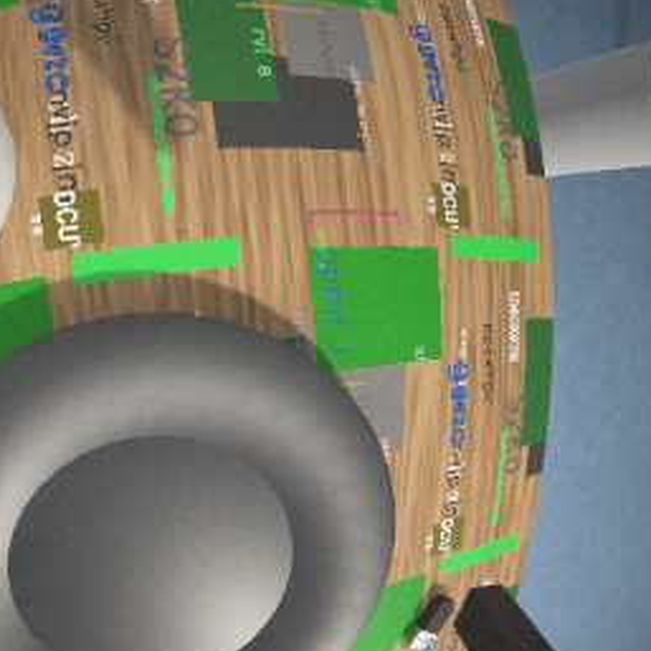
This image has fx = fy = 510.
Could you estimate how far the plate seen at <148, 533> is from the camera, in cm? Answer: 16.3 centimetres or so.
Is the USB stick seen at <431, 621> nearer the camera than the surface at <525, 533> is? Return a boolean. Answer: true
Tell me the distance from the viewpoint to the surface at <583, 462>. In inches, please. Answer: 62.2 inches or so.
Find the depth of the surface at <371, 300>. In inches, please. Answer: Looks like 7.9 inches.
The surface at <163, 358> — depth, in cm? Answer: About 15.5 centimetres from the camera.
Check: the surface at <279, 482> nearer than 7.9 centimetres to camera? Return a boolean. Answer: false
